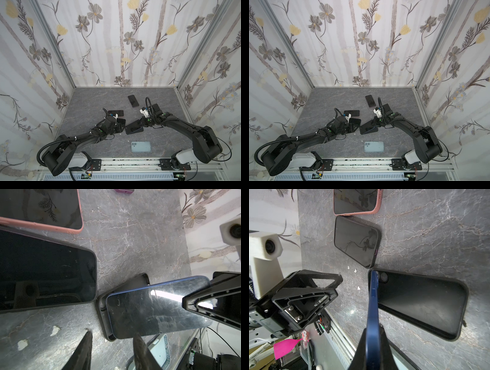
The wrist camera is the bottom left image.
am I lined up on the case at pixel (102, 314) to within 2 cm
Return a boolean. false
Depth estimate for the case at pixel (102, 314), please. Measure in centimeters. around 15.9 cm
